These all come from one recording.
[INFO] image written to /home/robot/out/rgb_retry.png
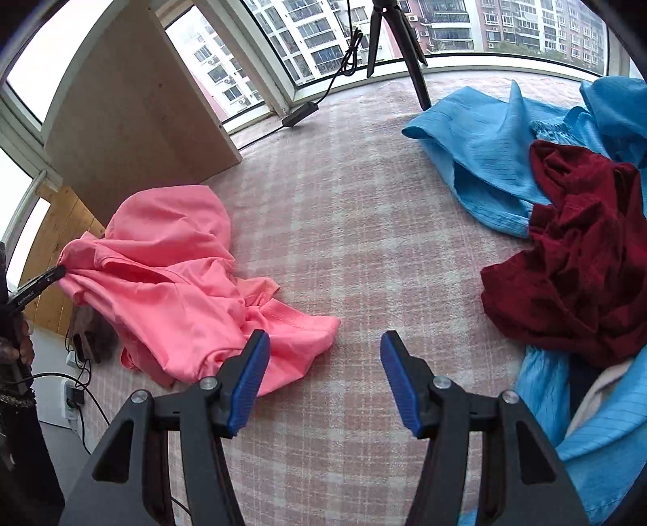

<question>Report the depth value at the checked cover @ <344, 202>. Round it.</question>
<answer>25 centimeters</answer>
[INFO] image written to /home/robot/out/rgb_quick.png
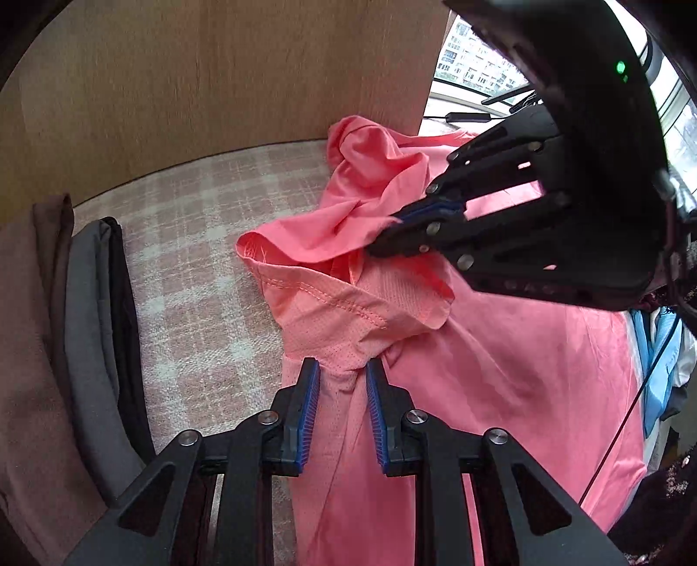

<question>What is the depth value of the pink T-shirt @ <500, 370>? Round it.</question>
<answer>14 centimeters</answer>
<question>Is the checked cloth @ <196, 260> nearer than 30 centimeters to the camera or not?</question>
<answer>yes</answer>
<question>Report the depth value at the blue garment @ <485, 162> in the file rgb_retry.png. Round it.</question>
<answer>19 centimeters</answer>
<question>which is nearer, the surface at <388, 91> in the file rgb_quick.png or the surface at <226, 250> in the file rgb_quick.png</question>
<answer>the surface at <226, 250> in the file rgb_quick.png</answer>
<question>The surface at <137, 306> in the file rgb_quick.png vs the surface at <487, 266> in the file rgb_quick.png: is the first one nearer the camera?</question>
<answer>no</answer>
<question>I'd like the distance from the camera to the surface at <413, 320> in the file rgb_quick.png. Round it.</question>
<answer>12 centimeters</answer>
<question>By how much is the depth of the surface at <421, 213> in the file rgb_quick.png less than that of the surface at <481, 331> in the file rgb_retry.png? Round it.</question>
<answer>5 centimeters</answer>
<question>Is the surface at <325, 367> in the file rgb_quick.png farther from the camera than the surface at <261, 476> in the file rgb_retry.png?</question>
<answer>no</answer>
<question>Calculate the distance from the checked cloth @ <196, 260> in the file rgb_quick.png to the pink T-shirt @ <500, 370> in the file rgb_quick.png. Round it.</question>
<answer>19 centimeters</answer>
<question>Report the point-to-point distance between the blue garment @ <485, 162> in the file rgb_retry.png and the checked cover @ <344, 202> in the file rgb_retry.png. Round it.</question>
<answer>16 centimeters</answer>
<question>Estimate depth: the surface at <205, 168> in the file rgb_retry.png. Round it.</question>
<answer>38 centimeters</answer>
